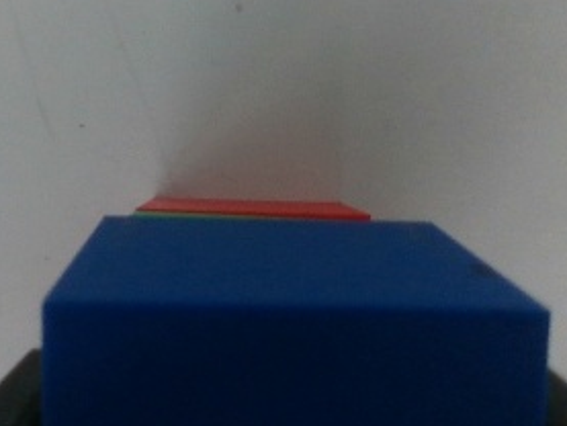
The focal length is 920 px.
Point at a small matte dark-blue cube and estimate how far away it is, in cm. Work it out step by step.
Position in the image: (295, 363)
Edges: (44, 386), (545, 386)
Size in pixels = 545 - 44 = 501 px
Real size ~ 5.8 cm
Depth = focal length * real size / size in pixels = 920 * 5.8 / 501 = 10.7 cm
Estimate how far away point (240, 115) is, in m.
0.241
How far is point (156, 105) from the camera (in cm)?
24.0
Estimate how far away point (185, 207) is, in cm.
23.2
